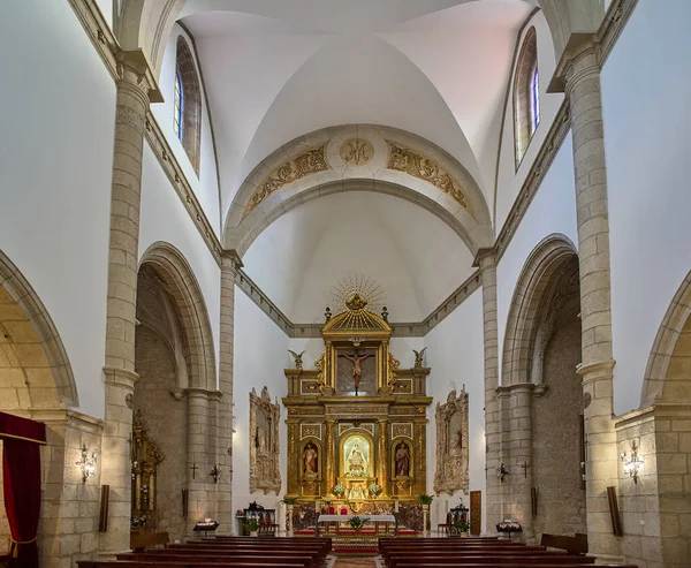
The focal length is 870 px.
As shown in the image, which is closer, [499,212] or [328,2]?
[328,2]

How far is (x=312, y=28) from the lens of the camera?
18.3 meters

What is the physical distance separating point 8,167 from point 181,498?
11.6 metres

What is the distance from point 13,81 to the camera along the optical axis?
9.23 m

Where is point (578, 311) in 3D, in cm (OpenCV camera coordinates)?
(506, 60, 1878)

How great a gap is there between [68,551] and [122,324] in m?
3.30

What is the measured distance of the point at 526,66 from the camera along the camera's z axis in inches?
719

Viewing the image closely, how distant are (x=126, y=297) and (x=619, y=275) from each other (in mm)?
6907

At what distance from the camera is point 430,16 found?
17.8 m

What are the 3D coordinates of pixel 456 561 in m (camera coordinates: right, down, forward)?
(1.44, 3.60, 11.21)

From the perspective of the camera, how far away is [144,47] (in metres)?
13.4

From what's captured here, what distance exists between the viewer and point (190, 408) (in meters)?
19.5

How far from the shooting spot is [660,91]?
9.95m

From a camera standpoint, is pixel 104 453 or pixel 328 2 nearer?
pixel 104 453

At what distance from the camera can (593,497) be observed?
38.5ft

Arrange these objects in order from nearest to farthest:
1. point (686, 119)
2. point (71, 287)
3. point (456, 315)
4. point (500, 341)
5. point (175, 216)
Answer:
point (686, 119), point (71, 287), point (175, 216), point (500, 341), point (456, 315)

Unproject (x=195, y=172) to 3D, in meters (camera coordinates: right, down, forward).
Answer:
(-3.25, -2.42, 18.73)

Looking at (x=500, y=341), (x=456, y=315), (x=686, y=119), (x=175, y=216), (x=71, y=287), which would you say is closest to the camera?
(x=686, y=119)

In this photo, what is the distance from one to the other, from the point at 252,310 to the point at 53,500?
46.2ft

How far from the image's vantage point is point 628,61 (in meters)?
11.2

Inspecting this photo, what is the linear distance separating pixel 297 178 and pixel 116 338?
11.8 m

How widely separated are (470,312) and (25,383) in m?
14.9

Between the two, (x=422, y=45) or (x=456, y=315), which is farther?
(x=456, y=315)
